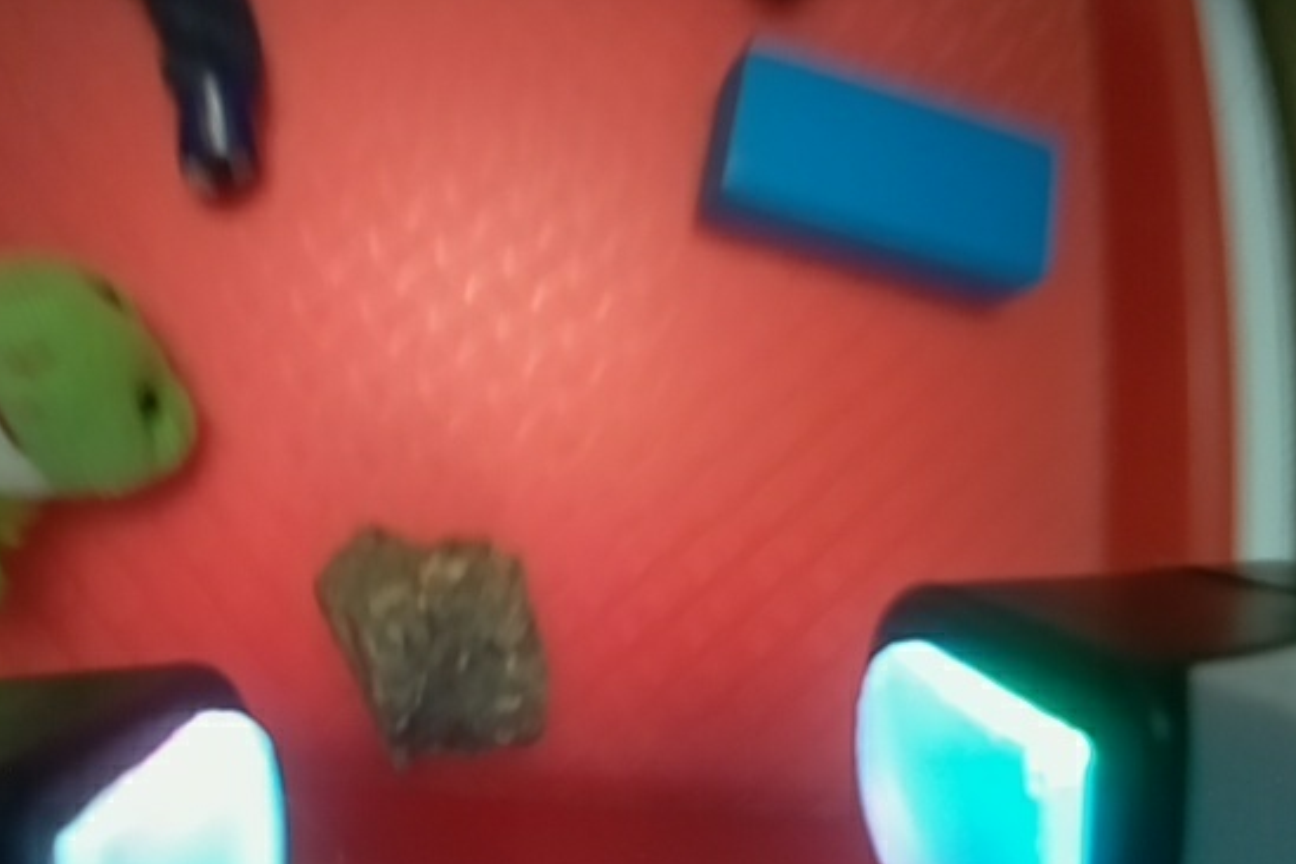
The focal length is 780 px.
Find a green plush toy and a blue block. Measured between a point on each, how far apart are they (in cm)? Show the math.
Green plush toy: at (15, 388), depth ~ 9.2 cm
Blue block: at (836, 164), depth ~ 12.5 cm
Difference across the image ~ 11.8 cm
Depth difference = 12.5 - 9.2 = 3.3 cm
Total distance = sqrt(difference across the image**2 + depth difference**2) = sqrt(11.8**2 + 3.3**2) = 12.3 cm
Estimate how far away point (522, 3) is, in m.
0.134
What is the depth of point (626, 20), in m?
0.136
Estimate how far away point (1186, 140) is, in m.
0.135
